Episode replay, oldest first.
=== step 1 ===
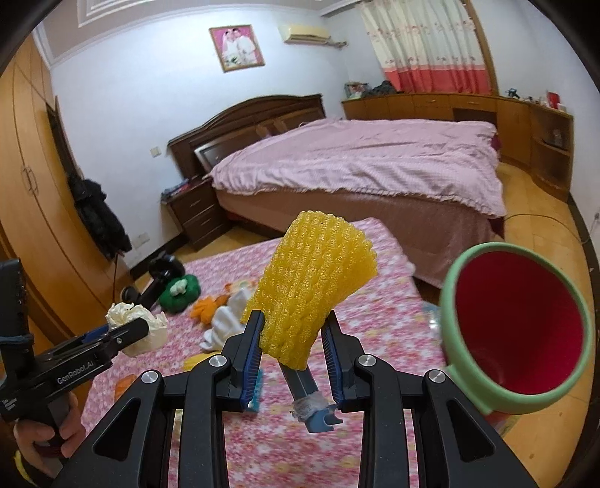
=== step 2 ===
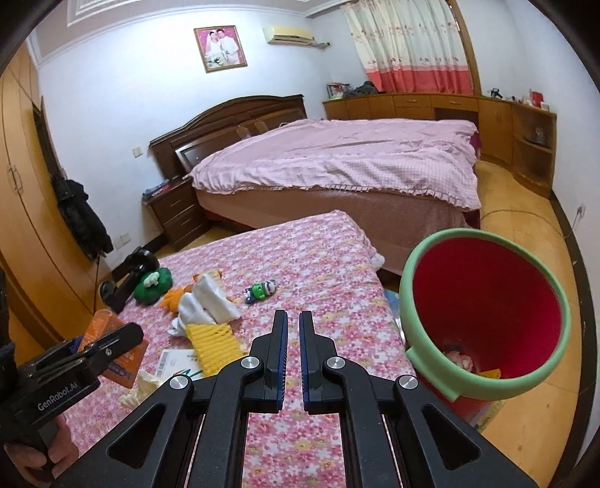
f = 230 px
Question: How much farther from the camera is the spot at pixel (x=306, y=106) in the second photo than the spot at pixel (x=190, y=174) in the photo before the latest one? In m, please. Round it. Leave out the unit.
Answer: 0.9

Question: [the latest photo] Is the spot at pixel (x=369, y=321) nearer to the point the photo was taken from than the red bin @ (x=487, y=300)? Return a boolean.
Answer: true

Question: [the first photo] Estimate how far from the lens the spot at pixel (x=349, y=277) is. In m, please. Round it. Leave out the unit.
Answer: 0.1

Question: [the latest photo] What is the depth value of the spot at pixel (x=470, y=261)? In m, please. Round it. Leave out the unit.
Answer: 0.3

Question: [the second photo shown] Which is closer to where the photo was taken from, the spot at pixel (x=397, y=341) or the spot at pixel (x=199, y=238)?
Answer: spot at pixel (x=397, y=341)

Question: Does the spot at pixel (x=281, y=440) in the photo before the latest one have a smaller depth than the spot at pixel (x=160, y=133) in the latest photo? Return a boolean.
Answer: true

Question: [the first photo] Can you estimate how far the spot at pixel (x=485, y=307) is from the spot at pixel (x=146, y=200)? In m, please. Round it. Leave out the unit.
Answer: 2.3

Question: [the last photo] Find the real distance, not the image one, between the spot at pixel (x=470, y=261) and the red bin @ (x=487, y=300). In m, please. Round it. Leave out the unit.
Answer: 0.1

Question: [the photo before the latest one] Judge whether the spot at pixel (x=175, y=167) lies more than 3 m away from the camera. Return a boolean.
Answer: false

